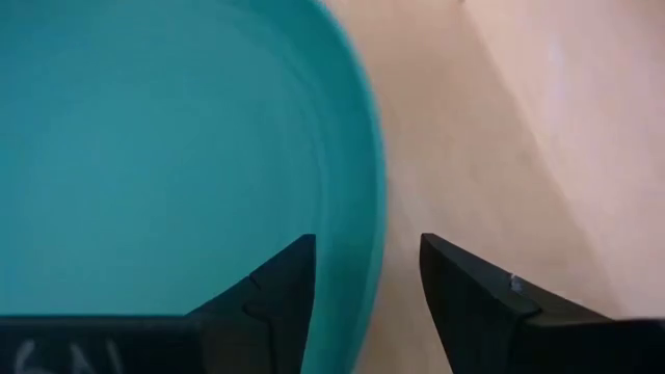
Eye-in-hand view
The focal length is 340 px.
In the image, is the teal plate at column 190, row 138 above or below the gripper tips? above
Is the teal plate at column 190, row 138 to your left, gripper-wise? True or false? true
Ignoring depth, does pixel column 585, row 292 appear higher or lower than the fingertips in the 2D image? lower
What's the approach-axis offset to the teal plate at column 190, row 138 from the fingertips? about 2 inches
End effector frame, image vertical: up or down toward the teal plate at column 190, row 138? up
